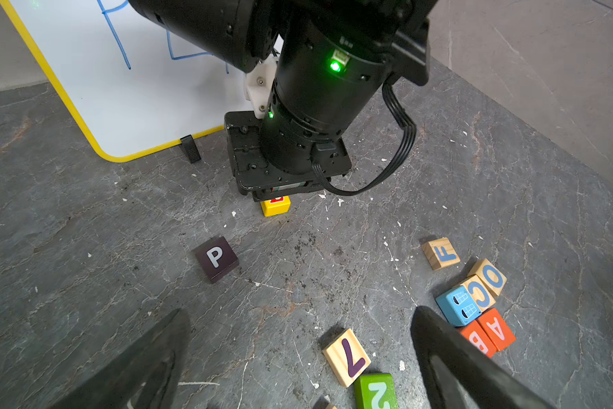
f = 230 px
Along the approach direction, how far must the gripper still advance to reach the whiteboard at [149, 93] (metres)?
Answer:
approx. 0.194 m
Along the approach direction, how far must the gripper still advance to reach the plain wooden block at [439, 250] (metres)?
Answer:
approx. 0.151 m
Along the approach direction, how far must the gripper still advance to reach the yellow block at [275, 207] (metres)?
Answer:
approx. 0.158 m
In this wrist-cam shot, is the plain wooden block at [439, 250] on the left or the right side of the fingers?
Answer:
right
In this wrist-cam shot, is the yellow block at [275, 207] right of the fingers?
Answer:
no
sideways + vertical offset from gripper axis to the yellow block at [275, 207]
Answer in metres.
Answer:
left by 0.028 m, down by 0.038 m
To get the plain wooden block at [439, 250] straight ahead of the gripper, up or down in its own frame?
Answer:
down
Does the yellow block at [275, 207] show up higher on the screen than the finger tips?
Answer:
yes
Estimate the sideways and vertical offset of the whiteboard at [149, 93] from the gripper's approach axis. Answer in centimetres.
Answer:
left by 15.6 cm, up by 6.8 cm
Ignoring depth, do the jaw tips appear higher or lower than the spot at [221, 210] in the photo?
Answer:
lower
